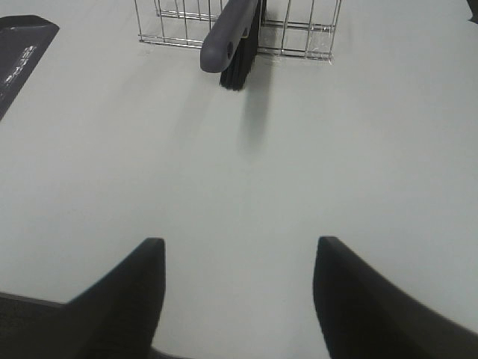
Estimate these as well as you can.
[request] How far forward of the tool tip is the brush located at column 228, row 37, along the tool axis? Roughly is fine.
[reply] approx. 11 in
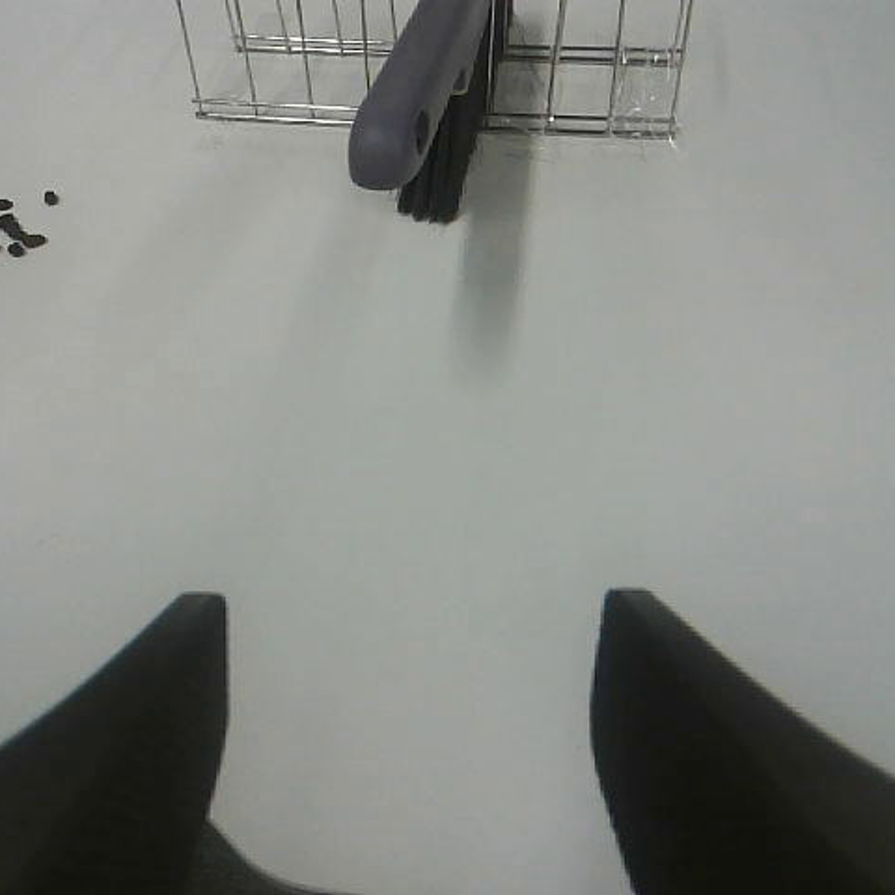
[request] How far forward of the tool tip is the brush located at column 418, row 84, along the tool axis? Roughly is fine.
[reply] approx. 12 in
